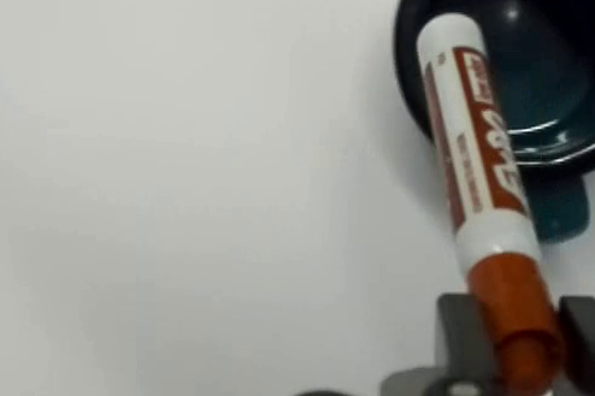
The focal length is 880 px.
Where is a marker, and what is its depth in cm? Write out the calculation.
Pixel: (475, 128)
Endpoints: (451, 216), (526, 197)
Apparent size = sqrt((526 - 451)^2 + (216 - 197)^2) = 77 px
True size ≈ 1.7 cm
Distance from the camera = focal length * true size / apparent size = 880 * 1.7 / 77 = 19.4 cm
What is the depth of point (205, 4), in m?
0.41
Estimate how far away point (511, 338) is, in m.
0.17
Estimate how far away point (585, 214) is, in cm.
34.6
